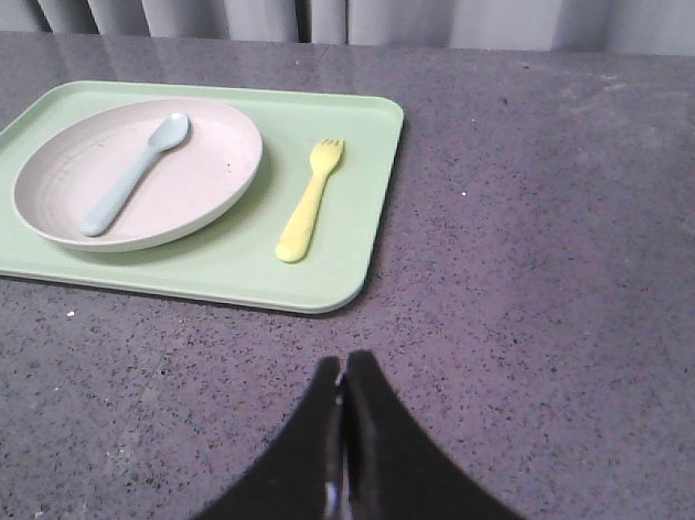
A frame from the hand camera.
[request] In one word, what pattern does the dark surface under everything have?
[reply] Speckled
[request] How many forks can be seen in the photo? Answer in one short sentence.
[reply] There is one fork.
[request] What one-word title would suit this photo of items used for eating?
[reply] Tableware
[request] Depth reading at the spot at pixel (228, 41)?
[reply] Approximately 65.9 centimeters.
